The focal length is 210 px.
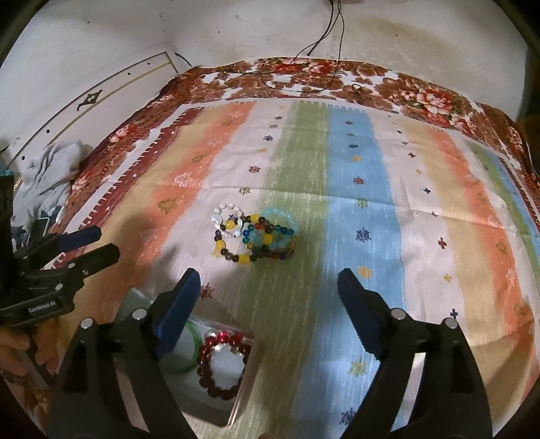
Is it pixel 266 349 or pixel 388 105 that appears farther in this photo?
pixel 388 105

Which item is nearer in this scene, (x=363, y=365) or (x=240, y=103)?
(x=363, y=365)

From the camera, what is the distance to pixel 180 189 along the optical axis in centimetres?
36.1

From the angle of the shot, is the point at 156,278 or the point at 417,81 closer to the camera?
the point at 156,278

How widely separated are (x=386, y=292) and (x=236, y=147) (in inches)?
15.51

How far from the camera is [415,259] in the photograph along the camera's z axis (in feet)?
0.773

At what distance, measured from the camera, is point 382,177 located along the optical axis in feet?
1.123

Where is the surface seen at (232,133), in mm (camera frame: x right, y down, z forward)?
(-94, -210, 476)

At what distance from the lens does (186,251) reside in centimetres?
27.6

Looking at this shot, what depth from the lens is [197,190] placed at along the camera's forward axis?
355mm

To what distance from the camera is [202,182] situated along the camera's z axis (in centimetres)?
36.9

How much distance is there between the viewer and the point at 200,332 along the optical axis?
0.669 feet

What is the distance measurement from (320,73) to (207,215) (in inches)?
32.00

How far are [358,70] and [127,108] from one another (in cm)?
106.4

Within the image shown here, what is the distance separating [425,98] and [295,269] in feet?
2.888

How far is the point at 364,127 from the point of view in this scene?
0.464 m

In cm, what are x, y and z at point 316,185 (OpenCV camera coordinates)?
(7.8, -5.5, 34.1)

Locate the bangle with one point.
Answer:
[191,363]

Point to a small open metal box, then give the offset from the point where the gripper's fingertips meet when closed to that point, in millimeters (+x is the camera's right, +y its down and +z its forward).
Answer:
(248, 385), offset (-23, 134, 31)

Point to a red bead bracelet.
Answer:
(223, 365)
